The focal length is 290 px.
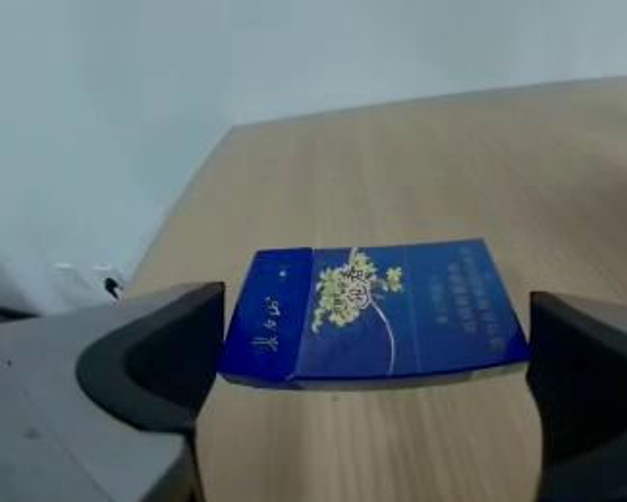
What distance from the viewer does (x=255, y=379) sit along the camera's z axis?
3.49 inches

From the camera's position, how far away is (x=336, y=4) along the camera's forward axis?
331mm

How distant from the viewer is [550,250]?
17.1cm

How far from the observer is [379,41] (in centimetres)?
36.5

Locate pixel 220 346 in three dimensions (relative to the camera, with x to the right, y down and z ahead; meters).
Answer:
(-0.028, 0.030, 0.093)

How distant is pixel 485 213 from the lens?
0.215 meters

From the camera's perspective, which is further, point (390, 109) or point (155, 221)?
point (155, 221)

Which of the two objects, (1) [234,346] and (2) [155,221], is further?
(2) [155,221]

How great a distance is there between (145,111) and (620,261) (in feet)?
2.250

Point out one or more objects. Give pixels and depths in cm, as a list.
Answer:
- blue box (371, 315): 9.5 cm
- table (579, 165): 21.5 cm

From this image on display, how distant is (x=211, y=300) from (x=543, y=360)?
3.68 inches

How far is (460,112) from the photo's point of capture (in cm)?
35.6

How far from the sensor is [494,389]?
0.134 metres

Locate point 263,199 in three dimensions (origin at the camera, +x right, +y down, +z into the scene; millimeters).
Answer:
(-53, -51, 303)

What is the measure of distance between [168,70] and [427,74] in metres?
0.453

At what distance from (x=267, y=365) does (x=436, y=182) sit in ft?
0.775

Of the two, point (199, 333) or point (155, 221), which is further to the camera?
point (155, 221)

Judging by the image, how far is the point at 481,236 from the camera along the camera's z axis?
20.1 centimetres
